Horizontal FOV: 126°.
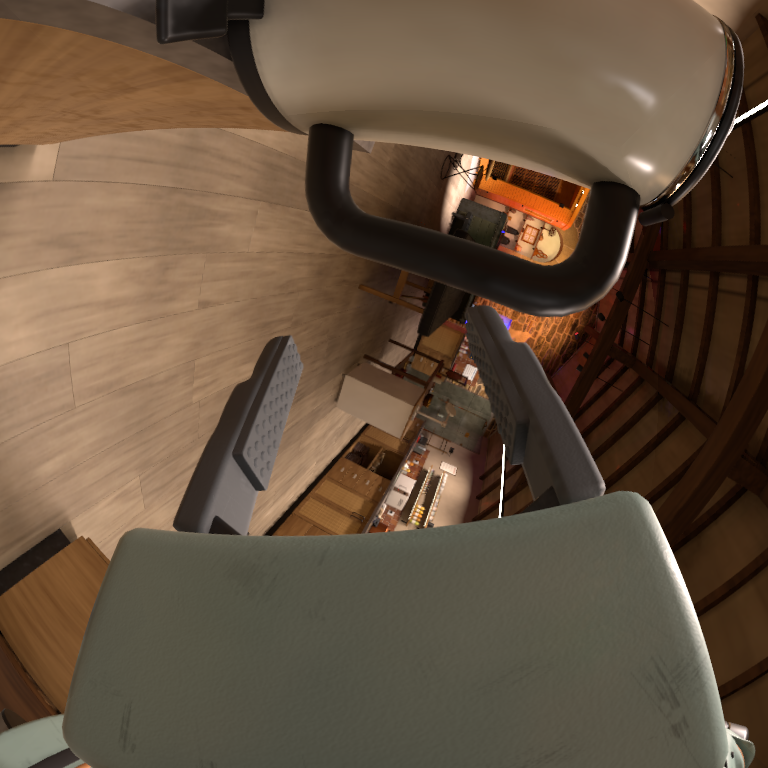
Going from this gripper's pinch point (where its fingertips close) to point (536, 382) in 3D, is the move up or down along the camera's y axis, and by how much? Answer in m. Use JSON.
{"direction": "down", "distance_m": 0.020}

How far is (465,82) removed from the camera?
0.292 feet

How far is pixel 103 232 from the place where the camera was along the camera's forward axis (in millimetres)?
706

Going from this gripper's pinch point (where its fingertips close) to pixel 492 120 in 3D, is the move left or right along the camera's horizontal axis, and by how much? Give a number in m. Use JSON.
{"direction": "right", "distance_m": 0.043}

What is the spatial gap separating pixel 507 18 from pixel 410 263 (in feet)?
0.36

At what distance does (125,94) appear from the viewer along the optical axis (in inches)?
5.45

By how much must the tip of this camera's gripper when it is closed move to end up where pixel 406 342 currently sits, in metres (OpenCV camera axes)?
(0.396, -0.708, 5.963)

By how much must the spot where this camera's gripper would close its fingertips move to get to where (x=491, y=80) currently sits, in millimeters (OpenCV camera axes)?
(39, -85, -49)

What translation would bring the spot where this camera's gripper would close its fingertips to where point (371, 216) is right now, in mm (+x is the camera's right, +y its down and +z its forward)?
(-5, -59, 19)

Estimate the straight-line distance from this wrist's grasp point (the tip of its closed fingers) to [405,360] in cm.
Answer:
419.1

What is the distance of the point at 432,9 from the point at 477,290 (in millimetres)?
117

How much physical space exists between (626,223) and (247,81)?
179mm

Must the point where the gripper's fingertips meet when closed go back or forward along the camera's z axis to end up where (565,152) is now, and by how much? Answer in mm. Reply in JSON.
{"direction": "back", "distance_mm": 30}

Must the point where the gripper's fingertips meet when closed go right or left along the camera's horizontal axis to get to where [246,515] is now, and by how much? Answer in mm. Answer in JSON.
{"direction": "left", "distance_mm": 34}

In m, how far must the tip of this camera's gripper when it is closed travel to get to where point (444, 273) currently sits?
0.04

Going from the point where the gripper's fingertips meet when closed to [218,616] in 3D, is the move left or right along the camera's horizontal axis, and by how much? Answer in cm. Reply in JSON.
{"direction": "left", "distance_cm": 1.9}

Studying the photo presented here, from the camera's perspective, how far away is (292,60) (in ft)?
0.31

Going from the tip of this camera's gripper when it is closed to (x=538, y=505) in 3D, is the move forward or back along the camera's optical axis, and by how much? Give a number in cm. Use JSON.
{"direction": "back", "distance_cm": 7.5}

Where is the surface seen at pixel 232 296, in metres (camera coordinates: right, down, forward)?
(-0.678, -0.392, 1.432)

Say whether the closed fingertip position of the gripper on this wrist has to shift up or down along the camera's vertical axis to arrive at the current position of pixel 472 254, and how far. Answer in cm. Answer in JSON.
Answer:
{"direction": "up", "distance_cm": 3.5}
